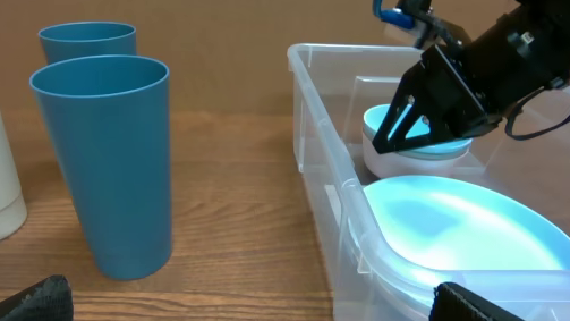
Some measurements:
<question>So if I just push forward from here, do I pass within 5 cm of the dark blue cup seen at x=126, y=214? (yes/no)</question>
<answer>no</answer>
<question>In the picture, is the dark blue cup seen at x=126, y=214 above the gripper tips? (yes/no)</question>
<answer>Yes.</answer>
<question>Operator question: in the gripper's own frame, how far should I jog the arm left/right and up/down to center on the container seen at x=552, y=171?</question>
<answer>You'd move 29.1 cm right and 9.1 cm down.</answer>
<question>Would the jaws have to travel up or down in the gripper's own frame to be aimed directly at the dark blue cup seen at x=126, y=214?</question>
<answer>Move the gripper down.</answer>
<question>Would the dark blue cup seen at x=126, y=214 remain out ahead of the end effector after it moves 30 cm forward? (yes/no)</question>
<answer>no</answer>
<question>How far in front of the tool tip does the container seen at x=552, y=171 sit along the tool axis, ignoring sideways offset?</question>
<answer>Looks like 24.8 cm.</answer>
